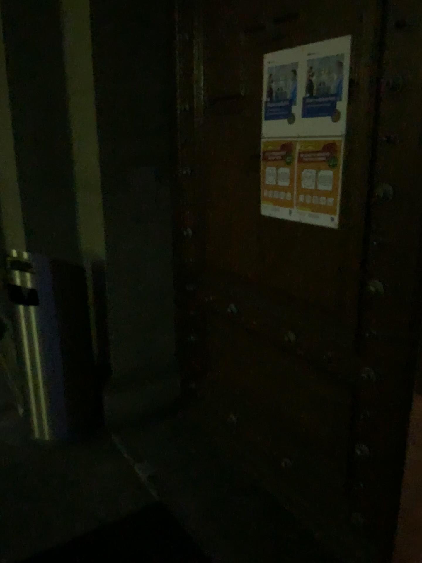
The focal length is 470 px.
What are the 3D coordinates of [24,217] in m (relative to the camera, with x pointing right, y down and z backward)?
(-1.08, -0.34, -2.75)

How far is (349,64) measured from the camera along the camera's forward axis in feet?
4.85

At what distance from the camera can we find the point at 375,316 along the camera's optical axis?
153 cm

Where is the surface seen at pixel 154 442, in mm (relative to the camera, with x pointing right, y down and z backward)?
(-292, 865, -2449)

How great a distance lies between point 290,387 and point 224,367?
51cm

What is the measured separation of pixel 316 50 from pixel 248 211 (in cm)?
68

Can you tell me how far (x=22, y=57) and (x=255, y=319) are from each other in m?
1.84

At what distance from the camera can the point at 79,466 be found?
2.30m

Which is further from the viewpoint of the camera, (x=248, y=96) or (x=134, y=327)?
(x=134, y=327)

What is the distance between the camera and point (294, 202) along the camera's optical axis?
5.81 ft

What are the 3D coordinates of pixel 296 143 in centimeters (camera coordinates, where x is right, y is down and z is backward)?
(31, -48, -171)

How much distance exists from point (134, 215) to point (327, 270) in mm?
1157

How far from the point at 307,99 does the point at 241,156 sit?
44 cm

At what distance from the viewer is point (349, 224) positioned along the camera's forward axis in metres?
1.59

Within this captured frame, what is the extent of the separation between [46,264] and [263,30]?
137 cm

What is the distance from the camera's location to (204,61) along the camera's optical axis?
214cm

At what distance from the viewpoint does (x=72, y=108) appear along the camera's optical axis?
2.47 metres

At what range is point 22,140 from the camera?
2.63m

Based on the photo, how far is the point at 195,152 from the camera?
2.32 meters
